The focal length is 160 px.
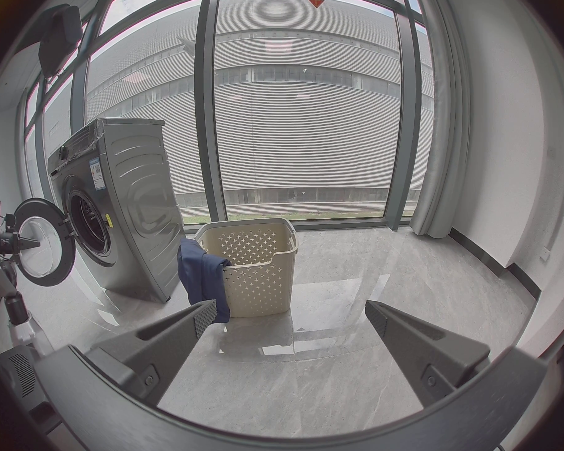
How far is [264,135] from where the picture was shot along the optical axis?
1.02 meters

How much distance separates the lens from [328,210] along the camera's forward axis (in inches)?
51.87

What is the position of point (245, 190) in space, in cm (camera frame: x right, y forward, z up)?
(-28.4, 120.0, 26.8)

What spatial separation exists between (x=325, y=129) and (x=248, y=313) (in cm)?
121.2

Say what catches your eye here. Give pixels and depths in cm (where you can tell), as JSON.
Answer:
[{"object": "white wall", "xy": [520, 170]}, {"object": "grey washing machine", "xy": [144, 200], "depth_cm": 55.0}, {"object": "light curtain", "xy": [435, 139]}, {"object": "dark blue garment", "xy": [203, 274], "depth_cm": 43.3}, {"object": "cream laundry basket", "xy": [279, 222], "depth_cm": 69.4}]

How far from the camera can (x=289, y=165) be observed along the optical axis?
1.13 metres

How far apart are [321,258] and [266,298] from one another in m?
0.51

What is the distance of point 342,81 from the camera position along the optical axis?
0.84 m

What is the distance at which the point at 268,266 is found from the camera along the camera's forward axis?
1.652 feet

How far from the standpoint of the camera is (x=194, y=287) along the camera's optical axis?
0.43 metres

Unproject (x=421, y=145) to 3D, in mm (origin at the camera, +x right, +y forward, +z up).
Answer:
(1156, 968, 656)

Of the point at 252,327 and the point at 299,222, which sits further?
the point at 299,222

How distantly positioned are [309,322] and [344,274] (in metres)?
0.36

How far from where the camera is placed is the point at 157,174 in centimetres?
62.0

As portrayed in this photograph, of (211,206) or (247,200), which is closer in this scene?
(211,206)

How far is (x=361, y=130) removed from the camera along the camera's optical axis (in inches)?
39.79

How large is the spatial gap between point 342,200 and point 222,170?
0.98m
